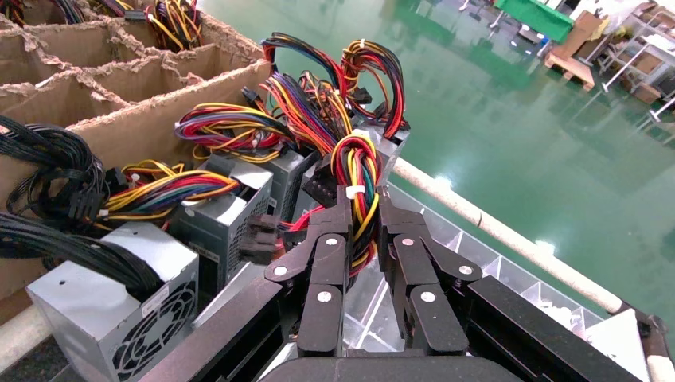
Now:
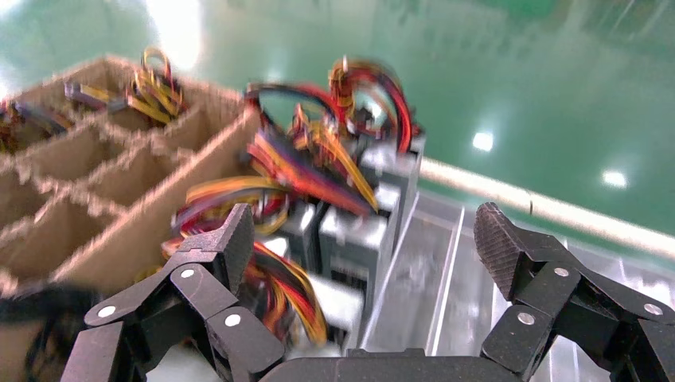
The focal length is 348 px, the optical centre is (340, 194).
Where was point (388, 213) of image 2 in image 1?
hidden
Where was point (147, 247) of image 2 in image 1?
[144, 141]
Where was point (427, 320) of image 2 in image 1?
[371, 292]
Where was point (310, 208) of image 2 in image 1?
[299, 157]
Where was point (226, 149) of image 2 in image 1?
[237, 82]
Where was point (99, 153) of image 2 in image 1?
[104, 55]
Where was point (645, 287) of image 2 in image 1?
[553, 310]
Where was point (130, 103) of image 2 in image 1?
[149, 17]
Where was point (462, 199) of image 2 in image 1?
[424, 198]
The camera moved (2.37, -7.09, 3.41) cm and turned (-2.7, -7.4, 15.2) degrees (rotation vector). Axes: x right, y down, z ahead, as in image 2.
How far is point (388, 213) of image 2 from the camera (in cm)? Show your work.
Match in image 1: hidden, so can't triangulate
Estimated depth: about 36.1 cm
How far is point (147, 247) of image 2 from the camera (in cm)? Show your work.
Match in image 1: (144, 141)
Lens distortion: small
Corrected for the turn = (144, 141) rotated by (2.7, 7.4, -15.2) degrees = (190, 173)
Parallax in y = 173 - 247 = -74 px
Pixels from centre = 173 - 194 = -21 px
Depth = (focal length * move down - pixels from centre * move ahead) / parallax = (348 * (-7.09) - (-21) * 3.41) / (-74) = (-2467.32 - (-71.61)) / (-74) = -2395.71 / (-74) = 32.4 cm
